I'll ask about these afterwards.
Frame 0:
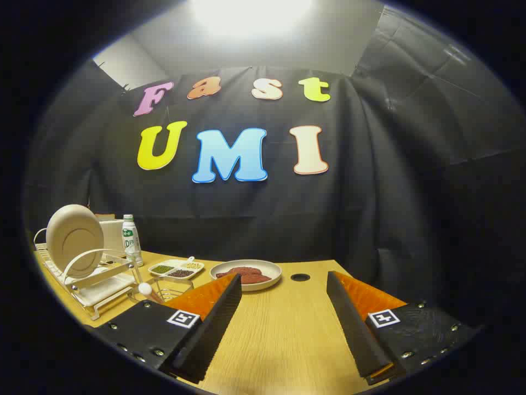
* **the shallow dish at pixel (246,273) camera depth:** 38.8 centimeters
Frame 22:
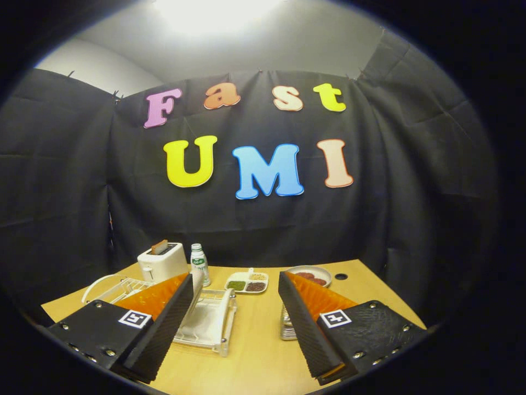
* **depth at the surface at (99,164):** 81.9 centimeters
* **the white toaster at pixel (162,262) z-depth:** 48.8 centimeters
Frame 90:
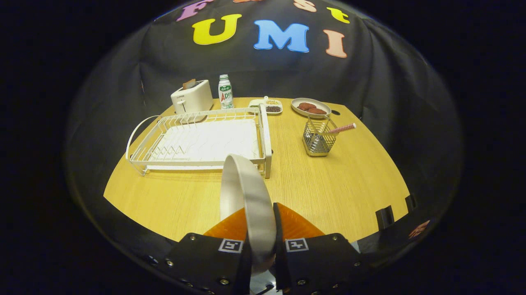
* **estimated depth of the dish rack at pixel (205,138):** 41.6 centimeters
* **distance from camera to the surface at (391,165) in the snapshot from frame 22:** 86.7 centimeters
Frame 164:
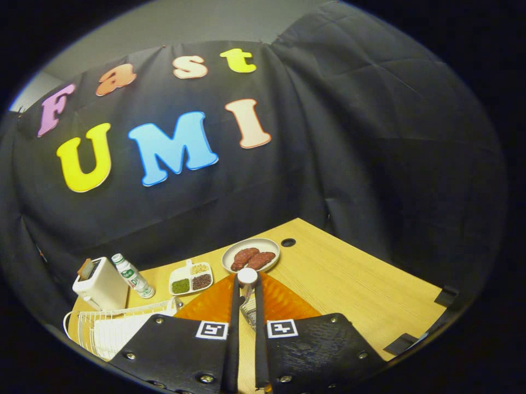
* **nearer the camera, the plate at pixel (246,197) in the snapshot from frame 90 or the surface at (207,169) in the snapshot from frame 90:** The plate at pixel (246,197) in the snapshot from frame 90
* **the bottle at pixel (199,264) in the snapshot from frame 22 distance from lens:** 54.9 centimeters
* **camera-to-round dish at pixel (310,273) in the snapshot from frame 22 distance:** 60.6 centimeters
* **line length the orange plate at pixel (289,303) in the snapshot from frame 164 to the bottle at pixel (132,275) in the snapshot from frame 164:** 51.4 centimeters
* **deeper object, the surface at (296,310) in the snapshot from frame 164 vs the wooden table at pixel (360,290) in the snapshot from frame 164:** The wooden table at pixel (360,290) in the snapshot from frame 164
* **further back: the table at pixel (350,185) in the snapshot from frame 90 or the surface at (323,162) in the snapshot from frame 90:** The surface at (323,162) in the snapshot from frame 90
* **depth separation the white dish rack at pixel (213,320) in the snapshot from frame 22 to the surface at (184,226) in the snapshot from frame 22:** 52.9 centimeters
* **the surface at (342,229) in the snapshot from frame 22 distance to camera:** 90.5 centimeters
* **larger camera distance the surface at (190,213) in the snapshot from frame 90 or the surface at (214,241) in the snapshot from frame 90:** The surface at (190,213) in the snapshot from frame 90
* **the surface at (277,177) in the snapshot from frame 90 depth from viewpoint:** 31.7 centimeters
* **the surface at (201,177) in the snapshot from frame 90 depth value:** 30.9 centimeters
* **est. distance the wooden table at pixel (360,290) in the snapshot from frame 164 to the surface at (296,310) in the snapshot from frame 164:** 36.7 centimeters
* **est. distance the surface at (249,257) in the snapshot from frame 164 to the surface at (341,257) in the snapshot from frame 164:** 28.7 centimeters
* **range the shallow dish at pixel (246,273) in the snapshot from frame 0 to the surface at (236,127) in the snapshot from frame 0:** 79.3 centimeters
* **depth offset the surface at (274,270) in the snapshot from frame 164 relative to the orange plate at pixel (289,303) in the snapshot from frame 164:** 39.4 centimeters
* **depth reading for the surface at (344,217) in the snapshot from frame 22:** 90.8 centimeters
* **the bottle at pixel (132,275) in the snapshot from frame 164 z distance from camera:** 36.7 centimeters
